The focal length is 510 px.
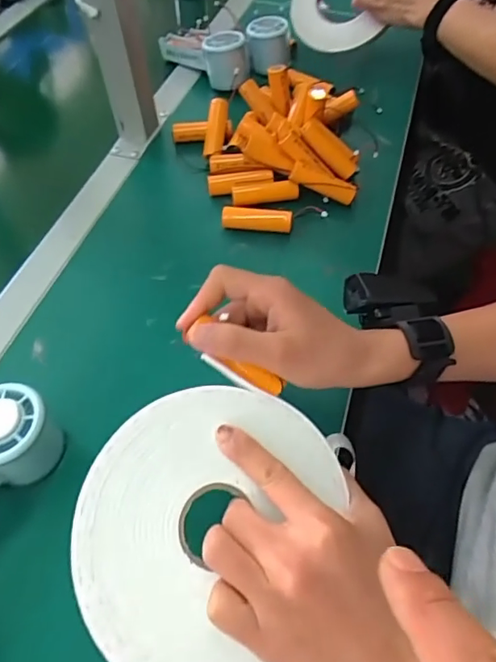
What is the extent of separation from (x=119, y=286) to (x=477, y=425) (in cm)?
38.1

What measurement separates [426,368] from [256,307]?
12.1 centimetres

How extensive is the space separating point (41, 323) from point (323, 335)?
27.1 centimetres

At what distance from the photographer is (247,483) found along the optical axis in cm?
30.6

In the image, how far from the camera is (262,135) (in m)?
0.539

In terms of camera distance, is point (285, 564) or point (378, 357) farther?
point (378, 357)

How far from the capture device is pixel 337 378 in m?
0.331

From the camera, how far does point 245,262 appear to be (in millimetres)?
511

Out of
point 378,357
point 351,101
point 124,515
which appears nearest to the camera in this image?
point 124,515

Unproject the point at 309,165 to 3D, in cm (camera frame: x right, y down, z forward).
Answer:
(6.5, -17.6, 52.1)

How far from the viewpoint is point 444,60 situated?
0.595 metres

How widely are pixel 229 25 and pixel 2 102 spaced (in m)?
0.908

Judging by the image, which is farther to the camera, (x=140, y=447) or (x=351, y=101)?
(x=351, y=101)

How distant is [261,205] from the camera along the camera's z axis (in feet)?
1.718

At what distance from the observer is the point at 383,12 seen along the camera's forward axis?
0.626 metres

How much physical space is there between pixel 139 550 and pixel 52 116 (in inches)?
57.86

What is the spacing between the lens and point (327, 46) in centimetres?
66.0

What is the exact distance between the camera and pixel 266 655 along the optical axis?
0.871ft

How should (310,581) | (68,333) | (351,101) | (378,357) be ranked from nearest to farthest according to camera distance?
1. (310,581)
2. (378,357)
3. (68,333)
4. (351,101)

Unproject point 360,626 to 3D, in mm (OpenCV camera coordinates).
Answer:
(54, 138, 257)

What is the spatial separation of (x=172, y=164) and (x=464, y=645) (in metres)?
0.548

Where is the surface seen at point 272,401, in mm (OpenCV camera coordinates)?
(15, 43, 323)

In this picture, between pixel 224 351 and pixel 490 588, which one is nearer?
pixel 224 351
